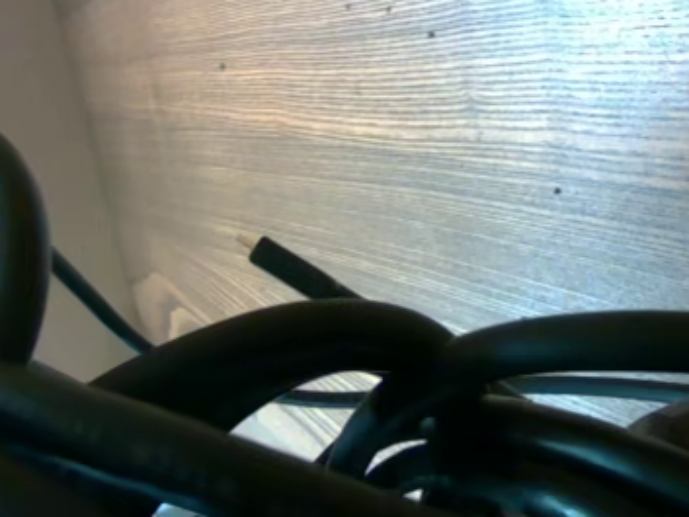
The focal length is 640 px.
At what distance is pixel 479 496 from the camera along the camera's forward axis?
0.244 feet

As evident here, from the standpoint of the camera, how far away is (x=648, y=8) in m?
0.183

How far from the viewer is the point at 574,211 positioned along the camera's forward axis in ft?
0.740

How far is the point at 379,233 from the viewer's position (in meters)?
0.332

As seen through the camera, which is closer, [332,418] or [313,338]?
[313,338]

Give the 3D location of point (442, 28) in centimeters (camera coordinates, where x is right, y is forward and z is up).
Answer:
(4.0, 25.5, 9.2)

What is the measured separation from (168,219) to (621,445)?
0.585 metres

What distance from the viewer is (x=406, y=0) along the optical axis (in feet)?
0.876

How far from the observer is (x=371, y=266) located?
1.137 feet

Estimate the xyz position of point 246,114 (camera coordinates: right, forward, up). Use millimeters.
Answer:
(-62, 419, 93)

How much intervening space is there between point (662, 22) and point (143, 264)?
25.66 inches

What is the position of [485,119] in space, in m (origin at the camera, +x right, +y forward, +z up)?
(0.056, 0.249, 0.055)

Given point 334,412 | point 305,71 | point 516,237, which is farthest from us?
point 334,412

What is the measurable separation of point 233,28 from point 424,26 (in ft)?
0.576

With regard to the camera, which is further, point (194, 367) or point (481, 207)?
point (481, 207)

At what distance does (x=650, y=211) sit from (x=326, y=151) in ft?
0.626

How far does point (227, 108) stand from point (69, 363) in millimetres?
506

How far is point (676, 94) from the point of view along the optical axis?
0.601ft

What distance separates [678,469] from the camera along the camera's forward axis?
2.55 inches

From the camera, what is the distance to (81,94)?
74.6cm

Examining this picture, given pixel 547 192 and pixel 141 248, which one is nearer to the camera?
pixel 547 192

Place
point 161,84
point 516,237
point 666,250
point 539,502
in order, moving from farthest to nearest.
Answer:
point 161,84
point 516,237
point 666,250
point 539,502
